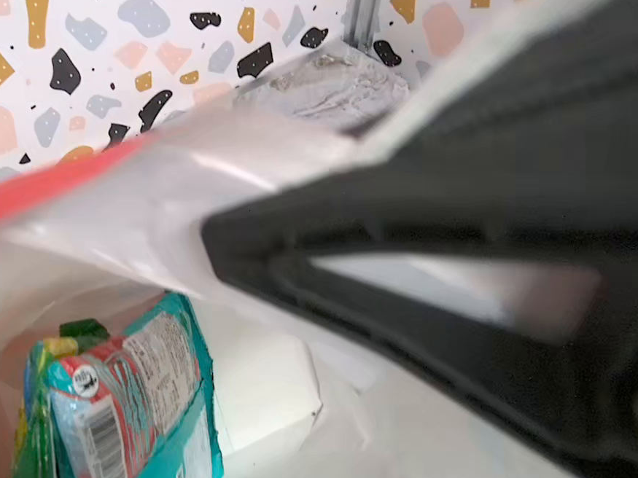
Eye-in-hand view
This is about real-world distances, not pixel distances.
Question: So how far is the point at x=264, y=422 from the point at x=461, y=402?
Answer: 10.8 inches

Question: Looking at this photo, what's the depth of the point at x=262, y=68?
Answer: 26.0 inches

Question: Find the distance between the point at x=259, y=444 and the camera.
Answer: 12.9 inches

